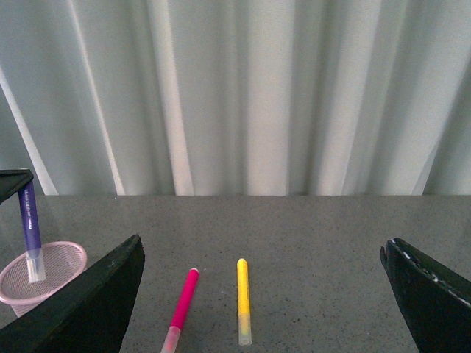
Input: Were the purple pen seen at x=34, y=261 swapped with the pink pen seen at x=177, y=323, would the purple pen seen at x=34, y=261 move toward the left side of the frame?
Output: No
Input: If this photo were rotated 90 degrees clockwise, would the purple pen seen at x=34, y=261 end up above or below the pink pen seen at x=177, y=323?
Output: Above
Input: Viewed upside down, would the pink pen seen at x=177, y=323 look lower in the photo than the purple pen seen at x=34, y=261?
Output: No
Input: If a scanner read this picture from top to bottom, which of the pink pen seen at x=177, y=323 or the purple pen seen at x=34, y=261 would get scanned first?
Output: The purple pen
